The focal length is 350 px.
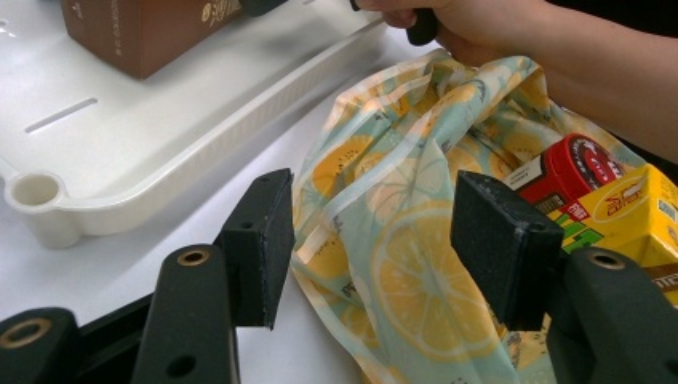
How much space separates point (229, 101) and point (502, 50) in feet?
0.647

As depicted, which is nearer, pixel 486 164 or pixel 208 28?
pixel 208 28

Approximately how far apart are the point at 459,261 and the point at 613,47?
0.240 meters

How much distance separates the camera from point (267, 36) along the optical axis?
26.9 centimetres

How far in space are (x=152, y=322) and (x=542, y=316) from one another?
77 millimetres

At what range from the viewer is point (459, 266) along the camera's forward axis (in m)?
0.111

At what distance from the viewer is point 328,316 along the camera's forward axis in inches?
6.43

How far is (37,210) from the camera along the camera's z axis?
120 millimetres

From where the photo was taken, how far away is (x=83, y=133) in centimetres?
17.6

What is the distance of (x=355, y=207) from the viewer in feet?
0.476

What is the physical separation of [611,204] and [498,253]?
151 mm

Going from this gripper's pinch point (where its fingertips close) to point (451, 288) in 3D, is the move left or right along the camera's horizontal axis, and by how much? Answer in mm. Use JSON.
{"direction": "right", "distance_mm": 27}

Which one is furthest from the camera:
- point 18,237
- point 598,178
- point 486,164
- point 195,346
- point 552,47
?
point 486,164

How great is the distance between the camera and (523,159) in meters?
0.308

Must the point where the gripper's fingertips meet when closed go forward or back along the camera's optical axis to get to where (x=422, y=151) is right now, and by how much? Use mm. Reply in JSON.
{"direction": "forward", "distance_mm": 31}

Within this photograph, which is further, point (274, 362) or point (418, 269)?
point (274, 362)

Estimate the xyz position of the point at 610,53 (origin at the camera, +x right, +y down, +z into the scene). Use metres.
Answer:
(0.193, -0.098, 0.245)

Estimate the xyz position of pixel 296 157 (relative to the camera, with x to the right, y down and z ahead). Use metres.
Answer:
(-0.027, -0.022, 0.224)

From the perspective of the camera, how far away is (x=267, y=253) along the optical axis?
7.6cm

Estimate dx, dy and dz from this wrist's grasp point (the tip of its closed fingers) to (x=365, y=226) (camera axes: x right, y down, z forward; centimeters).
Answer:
(0.1, 1.2, 2.8)

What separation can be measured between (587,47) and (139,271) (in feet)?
1.025

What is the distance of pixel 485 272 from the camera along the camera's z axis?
83 millimetres

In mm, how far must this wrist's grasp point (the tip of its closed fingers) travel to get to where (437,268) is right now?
33

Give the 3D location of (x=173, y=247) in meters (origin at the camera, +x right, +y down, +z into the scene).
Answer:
(-0.080, 0.027, 0.168)

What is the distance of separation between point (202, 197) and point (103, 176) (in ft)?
0.153

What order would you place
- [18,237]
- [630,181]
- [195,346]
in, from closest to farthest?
[195,346]
[18,237]
[630,181]

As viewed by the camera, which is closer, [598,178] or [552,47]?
[598,178]
